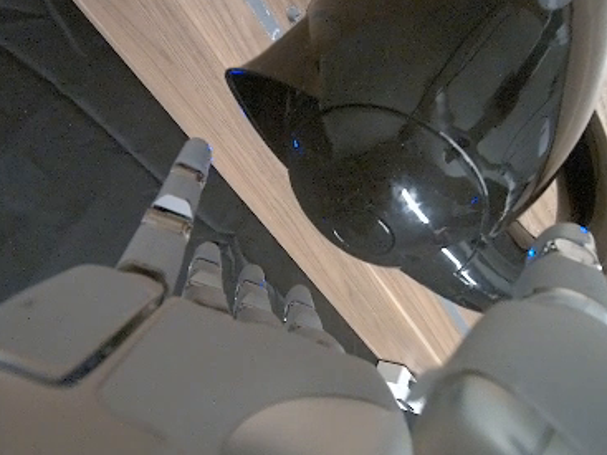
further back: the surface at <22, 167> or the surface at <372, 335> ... The surface at <372, 335>.
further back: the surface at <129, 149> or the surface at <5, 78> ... The surface at <129, 149>.
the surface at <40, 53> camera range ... 0.465 m.
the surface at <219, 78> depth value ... 0.457 m.
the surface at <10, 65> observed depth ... 0.444 m.
